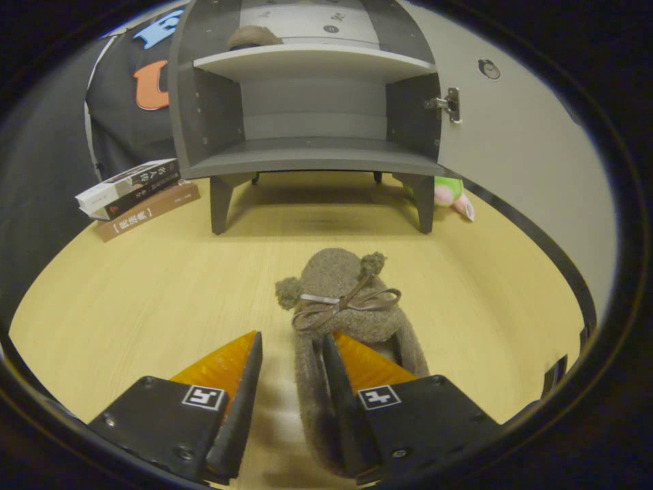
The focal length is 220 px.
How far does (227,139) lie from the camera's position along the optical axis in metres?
0.35

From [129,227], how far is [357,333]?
1.714ft

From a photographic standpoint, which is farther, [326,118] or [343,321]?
[326,118]

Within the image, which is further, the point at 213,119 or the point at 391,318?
the point at 213,119

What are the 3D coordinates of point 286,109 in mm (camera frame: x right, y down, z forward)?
(-74, -357, 414)

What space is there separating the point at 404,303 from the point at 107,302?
38.6cm

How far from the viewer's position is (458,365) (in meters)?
0.16

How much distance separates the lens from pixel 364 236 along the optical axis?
0.34 metres

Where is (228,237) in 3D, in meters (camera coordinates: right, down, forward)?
(-0.151, -0.015, 0.324)

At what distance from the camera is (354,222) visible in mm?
383

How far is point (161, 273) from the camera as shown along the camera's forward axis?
0.25 meters

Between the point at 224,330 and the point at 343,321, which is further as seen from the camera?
the point at 224,330

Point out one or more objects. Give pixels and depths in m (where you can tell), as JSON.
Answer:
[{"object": "fuzzy brown slipper", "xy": [348, 299]}, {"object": "grey shoe cabinet", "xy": [311, 156], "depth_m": 0.244}]

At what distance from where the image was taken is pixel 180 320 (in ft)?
0.62

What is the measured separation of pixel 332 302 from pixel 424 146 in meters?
0.31

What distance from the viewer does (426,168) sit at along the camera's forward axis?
249 millimetres

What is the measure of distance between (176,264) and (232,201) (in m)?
0.22

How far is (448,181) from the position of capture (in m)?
0.39
